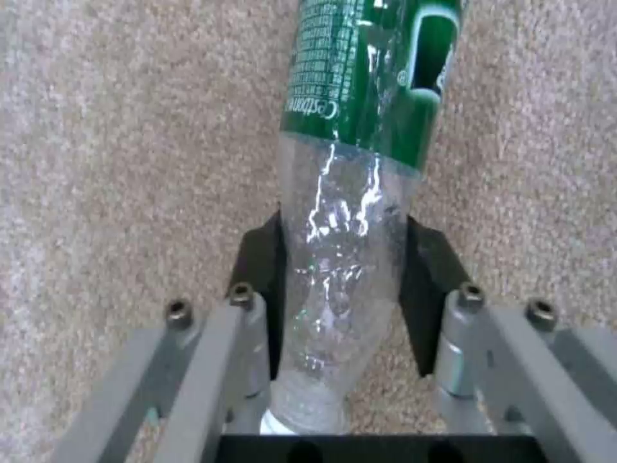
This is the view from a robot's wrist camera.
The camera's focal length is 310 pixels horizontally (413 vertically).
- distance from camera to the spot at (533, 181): 5in
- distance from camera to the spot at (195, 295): 6in
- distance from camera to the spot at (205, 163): 5in
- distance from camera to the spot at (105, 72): 5in
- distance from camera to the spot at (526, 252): 5in
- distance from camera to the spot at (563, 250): 5in
